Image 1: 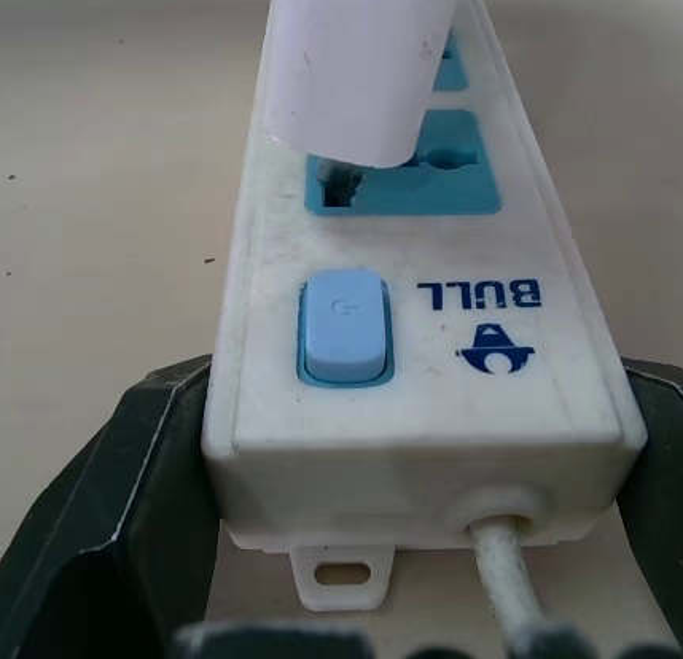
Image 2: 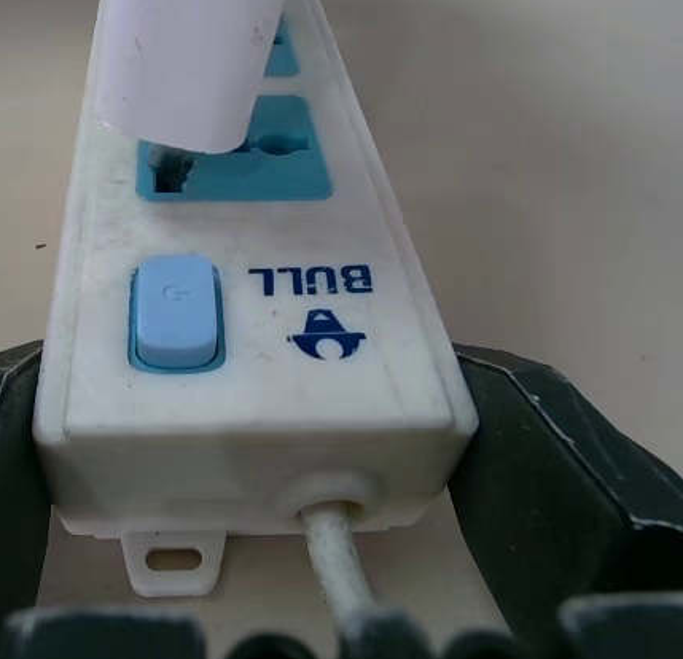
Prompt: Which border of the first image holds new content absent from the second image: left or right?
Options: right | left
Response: left

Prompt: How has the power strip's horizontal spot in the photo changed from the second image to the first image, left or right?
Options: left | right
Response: right

